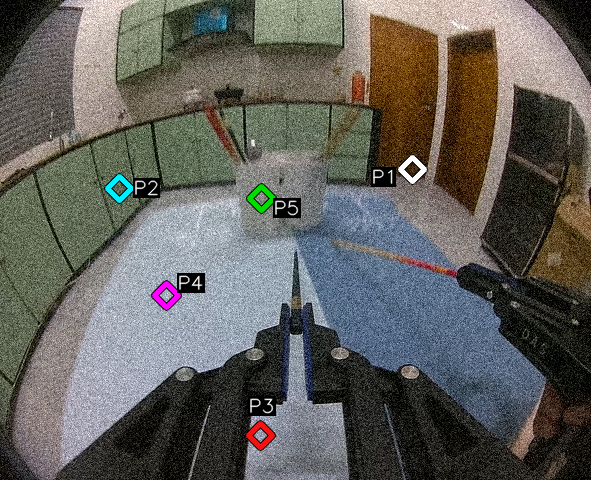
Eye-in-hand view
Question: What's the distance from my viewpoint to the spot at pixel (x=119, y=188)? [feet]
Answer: The spot at pixel (x=119, y=188) has a depth from the camera of 4.2 ft.

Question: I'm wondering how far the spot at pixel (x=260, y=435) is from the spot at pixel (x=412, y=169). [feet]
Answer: The spot at pixel (x=412, y=169) and the spot at pixel (x=260, y=435) sit about 9.8 ft from each other.

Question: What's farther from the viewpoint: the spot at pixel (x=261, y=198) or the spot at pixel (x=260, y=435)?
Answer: Of the spot at pixel (x=261, y=198) and the spot at pixel (x=260, y=435), the more distant from the viewpoint is the spot at pixel (x=261, y=198).

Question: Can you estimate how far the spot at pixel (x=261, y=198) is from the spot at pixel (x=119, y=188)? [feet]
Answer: The actual distance between the spot at pixel (x=119, y=188) and the spot at pixel (x=261, y=198) is close to 5.4 ft.

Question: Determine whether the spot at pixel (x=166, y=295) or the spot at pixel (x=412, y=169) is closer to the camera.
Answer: Out of the spot at pixel (x=166, y=295) and the spot at pixel (x=412, y=169), closest to the camera is the spot at pixel (x=166, y=295).

